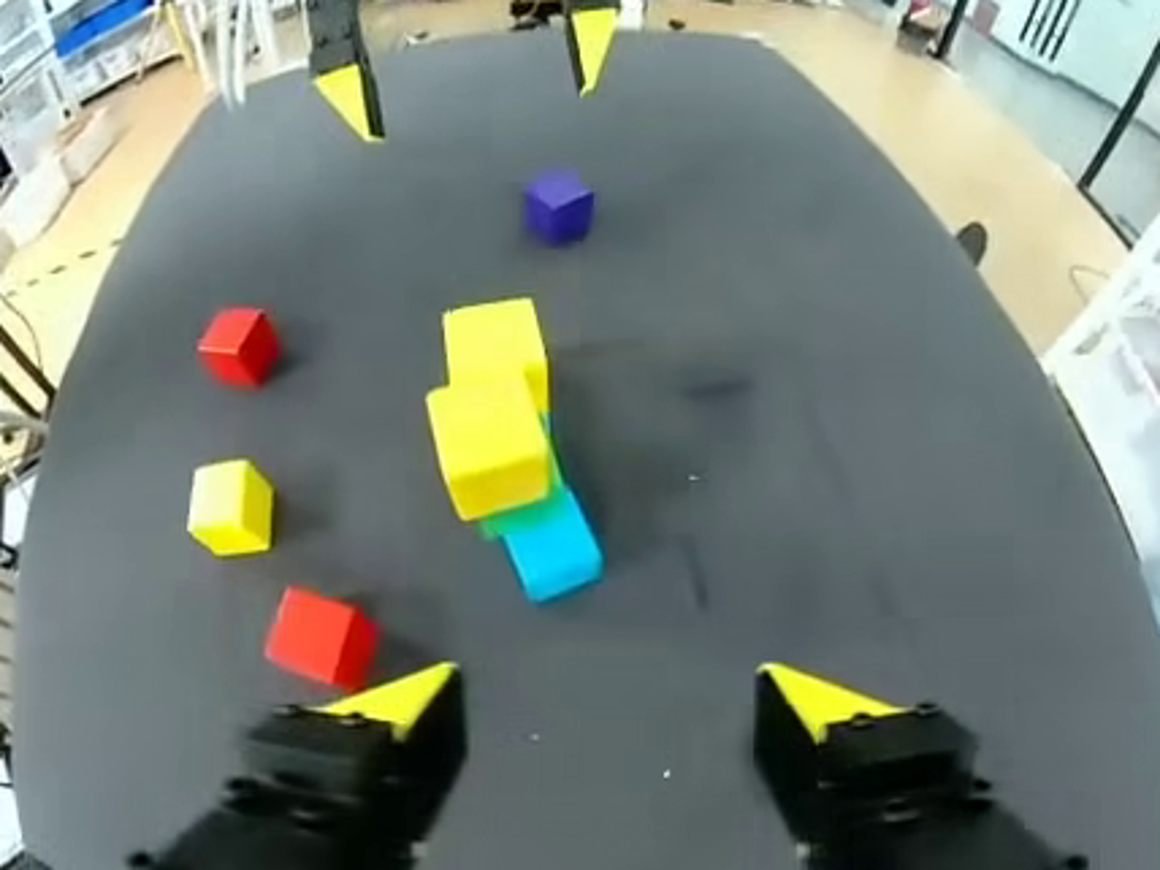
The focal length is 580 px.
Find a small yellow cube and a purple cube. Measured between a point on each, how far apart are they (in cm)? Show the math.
Small yellow cube: at (489, 337), depth ≈ 17.1 cm
Purple cube: at (554, 204), depth ≈ 29.8 cm
Gap in the image plane ≈ 10.8 cm
Depth gap = 29.8 − 17.1 = 12.7 cm
Distance = √(gap in the image plane² + depth gap²) = √(10.8² + 12.7²) = 16.7 cm
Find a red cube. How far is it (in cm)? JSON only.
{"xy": [321, 638], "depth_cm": 17.6}
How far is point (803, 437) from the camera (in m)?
0.27
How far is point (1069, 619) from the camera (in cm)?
24.2
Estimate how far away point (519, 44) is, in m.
0.48
